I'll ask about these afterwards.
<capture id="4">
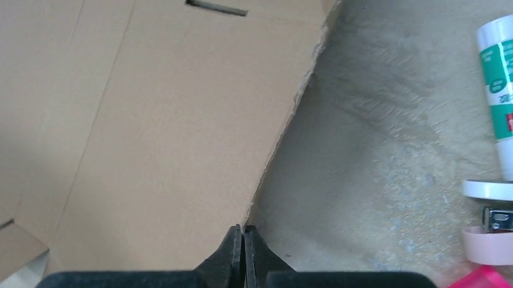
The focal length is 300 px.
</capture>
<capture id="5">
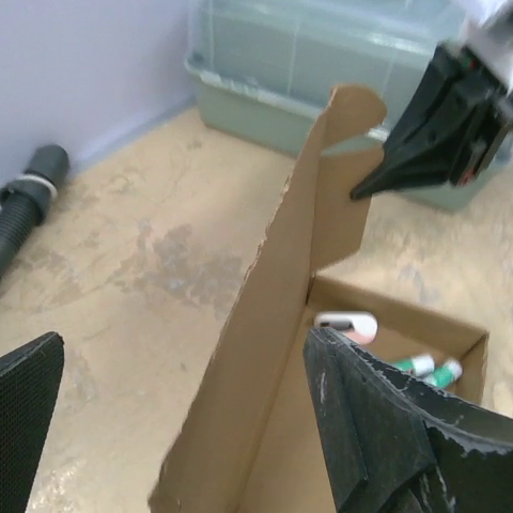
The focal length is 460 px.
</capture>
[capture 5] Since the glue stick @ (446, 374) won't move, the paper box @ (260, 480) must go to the right in the image to meet it.
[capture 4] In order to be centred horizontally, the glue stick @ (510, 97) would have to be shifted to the left.
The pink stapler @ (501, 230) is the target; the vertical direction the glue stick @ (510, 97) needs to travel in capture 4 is down.
